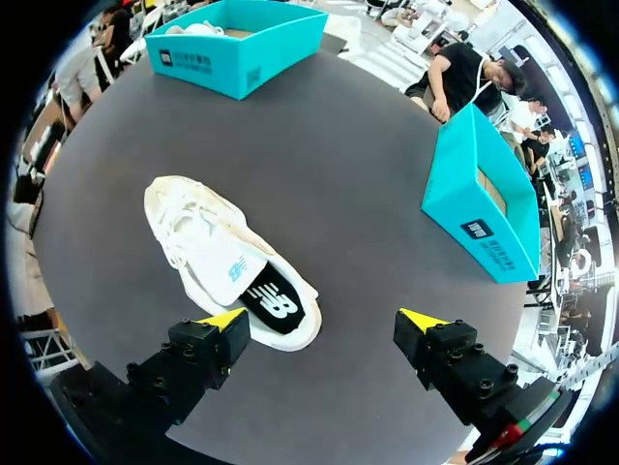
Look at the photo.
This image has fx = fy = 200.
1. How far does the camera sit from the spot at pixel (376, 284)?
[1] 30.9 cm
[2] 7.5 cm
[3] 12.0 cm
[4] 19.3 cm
1
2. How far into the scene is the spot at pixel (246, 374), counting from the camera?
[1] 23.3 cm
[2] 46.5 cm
1
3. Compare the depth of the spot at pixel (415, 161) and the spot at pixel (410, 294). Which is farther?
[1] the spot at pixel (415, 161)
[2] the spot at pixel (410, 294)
1
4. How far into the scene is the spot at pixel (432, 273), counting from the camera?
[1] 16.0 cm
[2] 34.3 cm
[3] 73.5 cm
2
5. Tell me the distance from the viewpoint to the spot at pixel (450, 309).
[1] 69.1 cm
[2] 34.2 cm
2
